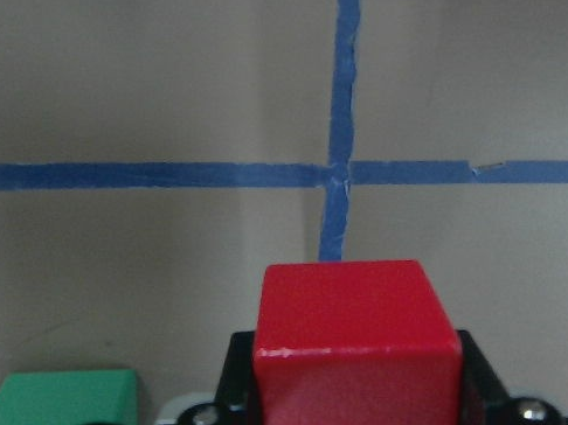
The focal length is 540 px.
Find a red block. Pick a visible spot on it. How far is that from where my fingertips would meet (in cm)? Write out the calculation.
Where the fingertips would meet: at (349, 360), depth ≈ 16.0 cm
Red block: at (359, 356), depth ≈ 12.7 cm
Ahead = object depth − fingertip depth = 12.7 − 16.0 = -3.3 cm
Right of the fingertips ≈ 0.0 cm
Down from the fingertips ≈ -1.3 cm
Distance = √(ahead² + right² + down²) = √((-3.3)² + 0.0² + (-1.3)²) = 3.5 cm
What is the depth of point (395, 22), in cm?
20.4
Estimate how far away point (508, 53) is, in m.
0.213
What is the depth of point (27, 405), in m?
0.196
